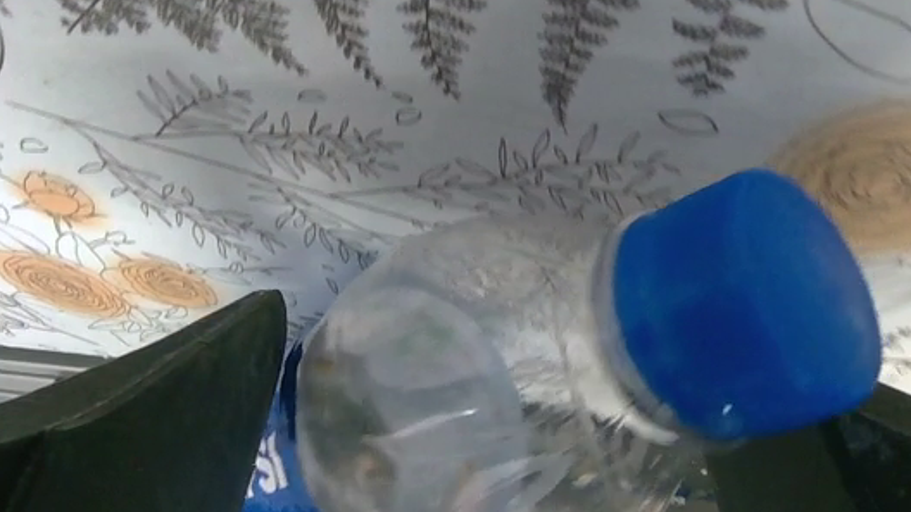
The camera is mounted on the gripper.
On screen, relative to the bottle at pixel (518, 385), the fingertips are higher.
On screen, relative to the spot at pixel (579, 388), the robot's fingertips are higher.
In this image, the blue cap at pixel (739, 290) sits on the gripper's right.
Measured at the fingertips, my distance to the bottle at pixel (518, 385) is 0.06 metres.
